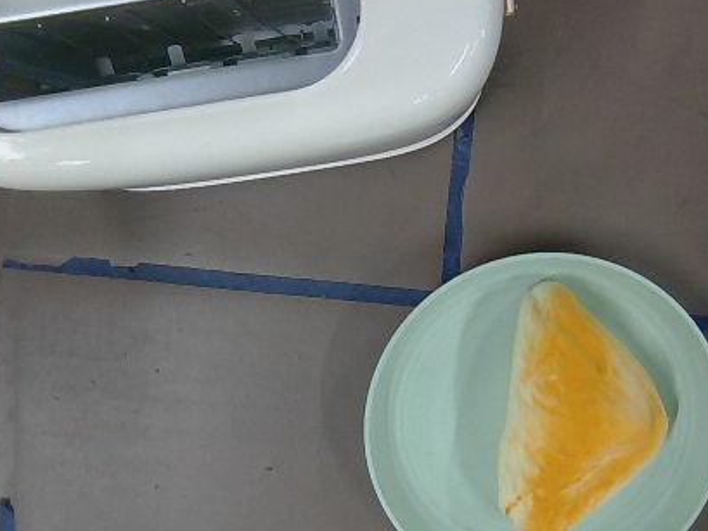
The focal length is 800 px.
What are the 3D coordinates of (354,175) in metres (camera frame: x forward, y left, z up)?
(0.446, 0.000, 0.049)

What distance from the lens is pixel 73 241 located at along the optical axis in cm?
46.4

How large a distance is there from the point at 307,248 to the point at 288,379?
7.7 centimetres

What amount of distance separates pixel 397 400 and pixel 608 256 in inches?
5.65

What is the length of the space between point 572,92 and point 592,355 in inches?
5.62

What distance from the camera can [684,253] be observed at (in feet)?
1.43

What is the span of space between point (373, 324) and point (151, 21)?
21.1 centimetres

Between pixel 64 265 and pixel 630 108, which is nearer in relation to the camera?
pixel 630 108

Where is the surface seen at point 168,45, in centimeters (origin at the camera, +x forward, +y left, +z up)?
(33.1, 7.3, 8.7)

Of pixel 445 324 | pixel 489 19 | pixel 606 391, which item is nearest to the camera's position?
pixel 489 19

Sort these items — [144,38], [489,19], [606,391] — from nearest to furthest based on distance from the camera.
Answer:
[489,19], [144,38], [606,391]

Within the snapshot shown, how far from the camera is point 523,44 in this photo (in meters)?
0.43

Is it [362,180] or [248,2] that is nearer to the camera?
[248,2]

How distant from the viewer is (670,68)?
42.3 cm

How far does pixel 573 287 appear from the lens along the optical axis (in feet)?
1.42

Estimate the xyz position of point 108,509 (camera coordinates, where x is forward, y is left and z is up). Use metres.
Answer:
(0.483, 0.145, -0.145)

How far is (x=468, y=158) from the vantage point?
439 mm

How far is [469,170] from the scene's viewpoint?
1.443 ft

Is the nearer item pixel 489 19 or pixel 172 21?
pixel 489 19

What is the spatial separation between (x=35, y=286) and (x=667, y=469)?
1.224 ft

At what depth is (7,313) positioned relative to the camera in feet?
1.55

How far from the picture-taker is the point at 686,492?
1.422ft

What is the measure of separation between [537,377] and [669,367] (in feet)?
0.28
